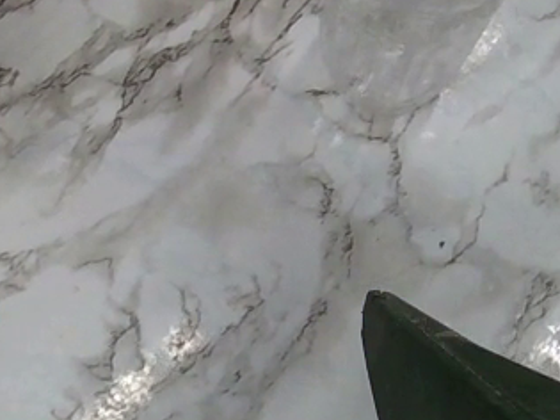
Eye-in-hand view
* **viewer distance to point (x=452, y=228) (mm):** 314
* **which farther point (x=463, y=404) vs point (x=528, y=257):** point (x=528, y=257)
* **estimated depth of point (x=34, y=258) (mm):** 303
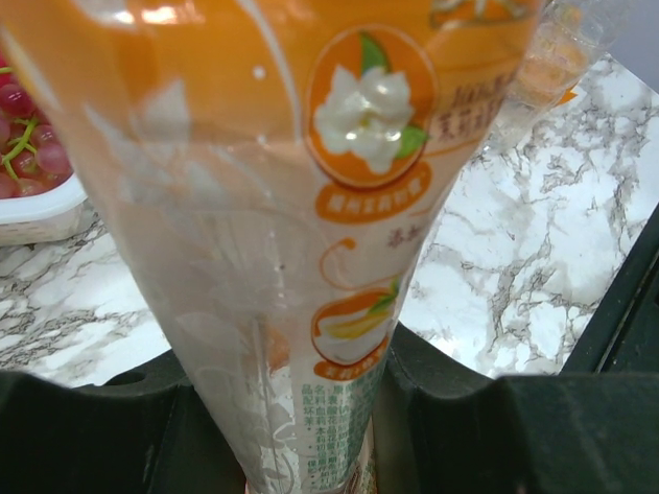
* **viewer distance to point (x=598, y=269) (mm):** 423
* **which farther point (x=444, y=288) vs point (x=526, y=182):** point (x=526, y=182)
* **estimated depth of point (x=84, y=220) (mm):** 313
